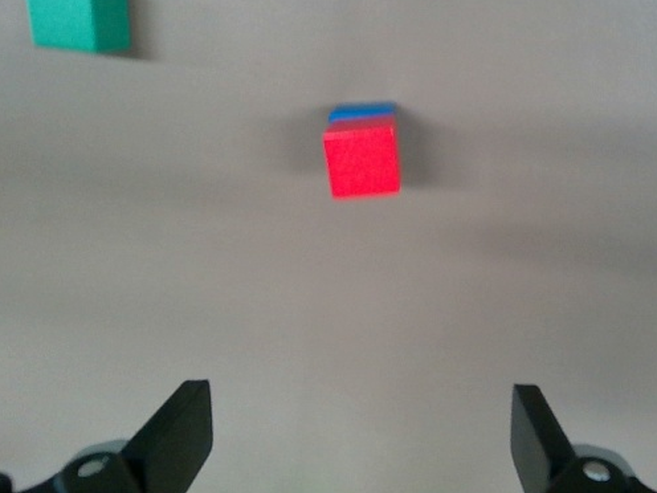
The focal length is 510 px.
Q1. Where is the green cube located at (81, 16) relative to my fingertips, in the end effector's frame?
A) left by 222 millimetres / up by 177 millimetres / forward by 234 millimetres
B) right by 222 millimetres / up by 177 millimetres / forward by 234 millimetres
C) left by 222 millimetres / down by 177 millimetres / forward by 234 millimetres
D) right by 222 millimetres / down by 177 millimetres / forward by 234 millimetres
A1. A

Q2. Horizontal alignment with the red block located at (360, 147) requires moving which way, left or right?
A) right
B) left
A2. B

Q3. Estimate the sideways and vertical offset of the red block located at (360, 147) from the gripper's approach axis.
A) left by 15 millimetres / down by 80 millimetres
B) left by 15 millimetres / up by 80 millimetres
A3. B

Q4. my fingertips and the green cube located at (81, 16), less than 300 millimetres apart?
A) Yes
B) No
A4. B

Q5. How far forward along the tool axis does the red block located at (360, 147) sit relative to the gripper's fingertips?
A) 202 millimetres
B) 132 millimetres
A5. A

